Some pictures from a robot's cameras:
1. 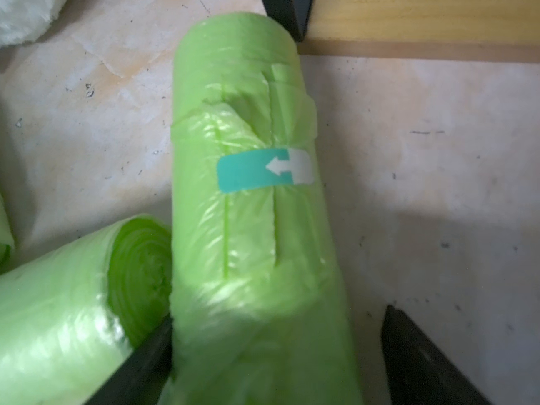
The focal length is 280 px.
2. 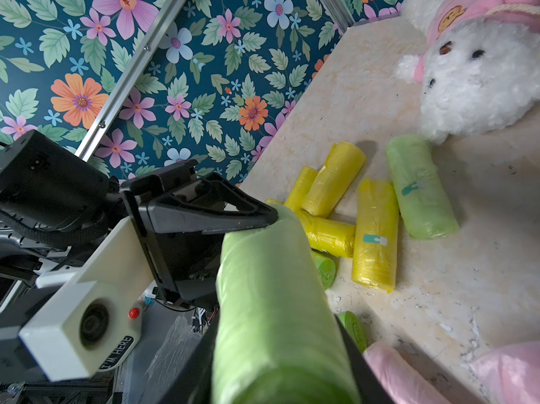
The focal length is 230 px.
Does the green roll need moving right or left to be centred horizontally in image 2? left
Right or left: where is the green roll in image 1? left
